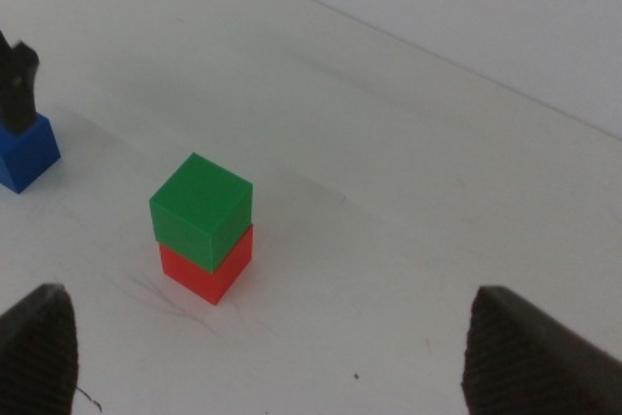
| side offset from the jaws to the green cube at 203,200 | left by 30mm |
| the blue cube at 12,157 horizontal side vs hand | left |
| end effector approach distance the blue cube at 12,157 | 379mm |
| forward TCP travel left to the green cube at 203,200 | 289mm |
